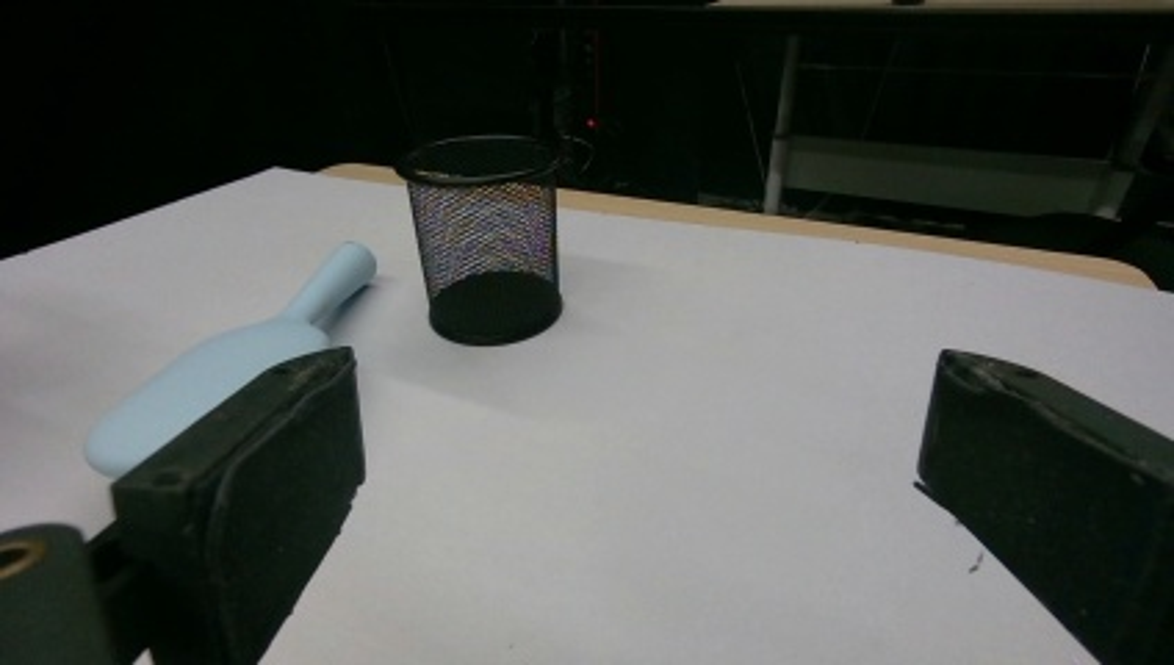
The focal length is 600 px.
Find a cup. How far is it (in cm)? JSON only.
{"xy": [477, 178], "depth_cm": 29.3}
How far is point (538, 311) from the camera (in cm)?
34.9
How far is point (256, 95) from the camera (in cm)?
133.6
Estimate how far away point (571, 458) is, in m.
0.27
